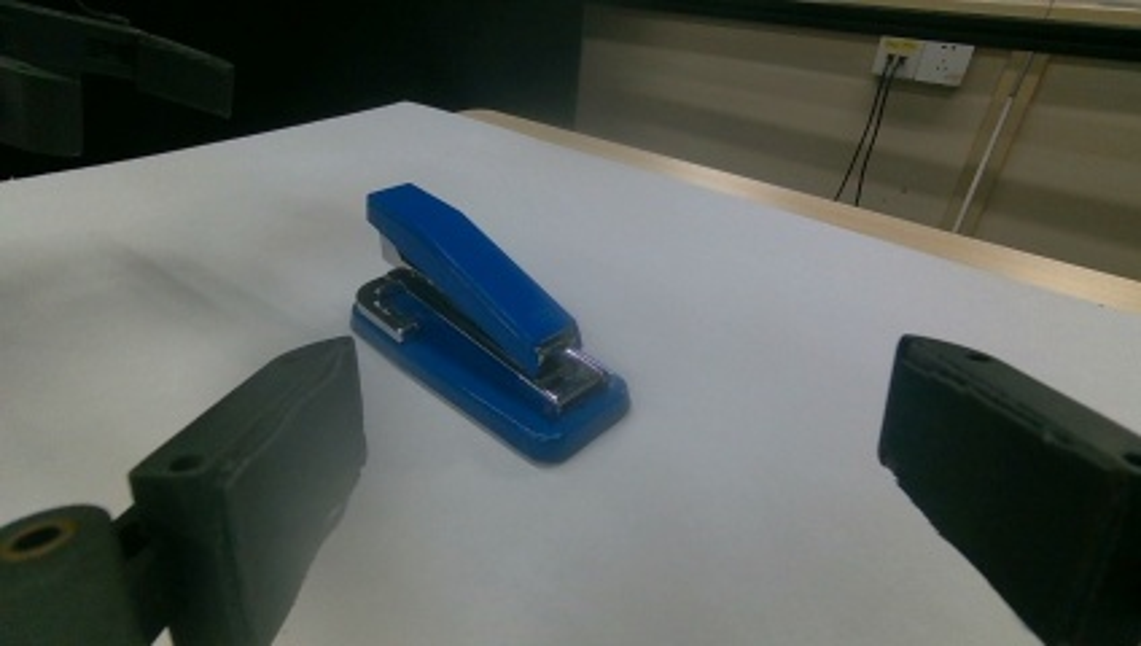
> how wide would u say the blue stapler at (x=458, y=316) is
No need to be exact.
Approx. 6 cm
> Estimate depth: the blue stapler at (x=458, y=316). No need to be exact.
Approx. 23 cm
